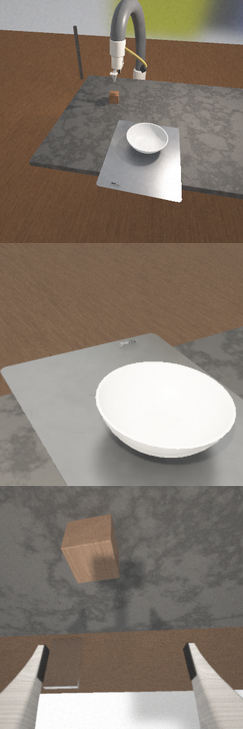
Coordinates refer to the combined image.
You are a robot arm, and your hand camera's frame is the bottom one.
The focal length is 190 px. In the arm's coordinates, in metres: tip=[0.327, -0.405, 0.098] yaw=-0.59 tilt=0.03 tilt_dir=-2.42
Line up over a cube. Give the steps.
Cube: at (91, 549)
Where the gripper would land: (115, 518)
Offset right in the image ≈ -0.024 m
Offset up in the image ≈ -0.004 m
Image right, in the arm's axes = (cos(yaw), sin(yaw)) = (cos(-0.59), sin(-0.59)) = (0.831, -0.556)
Image up, in the arm's axes = (-sin(yaw), cos(yaw)) = (0.556, 0.831)
Move = offset right · image right + offset up · image up = -0.024 · (0.831, -0.556) + (-0.004) · (0.556, 0.831) = (-0.022, 0.010) m
Target = tip + move = (0.327, -0.405) + (-0.022, 0.010) = (0.305, -0.395) m
Length of the move = √((-0.022)² + 0.010²) = 0.024 m
Lined up before moving (within 0.02 m)? 0.024 ≥ 0.02, so no
